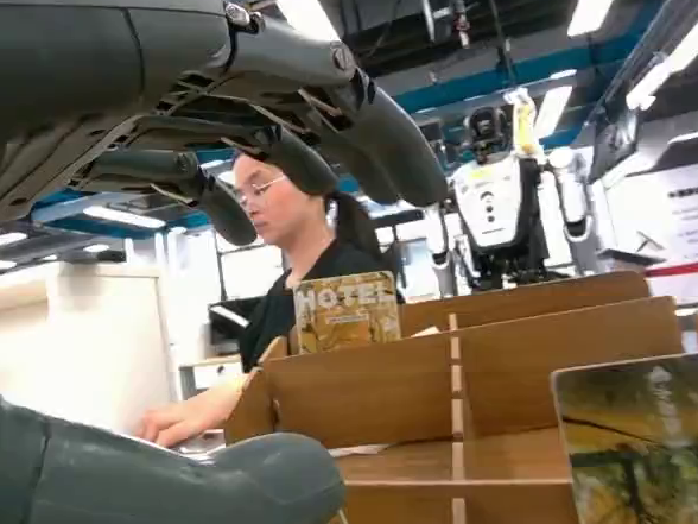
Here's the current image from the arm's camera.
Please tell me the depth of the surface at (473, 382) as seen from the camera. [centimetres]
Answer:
The depth is 21 centimetres.
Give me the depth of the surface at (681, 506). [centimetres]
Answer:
12 centimetres from the camera.
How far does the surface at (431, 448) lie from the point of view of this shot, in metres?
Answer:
0.21 metres or so.
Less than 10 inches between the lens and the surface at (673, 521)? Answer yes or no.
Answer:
Yes
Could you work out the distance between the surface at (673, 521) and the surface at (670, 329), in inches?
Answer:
Just about 4 inches.
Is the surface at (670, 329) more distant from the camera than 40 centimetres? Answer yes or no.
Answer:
No
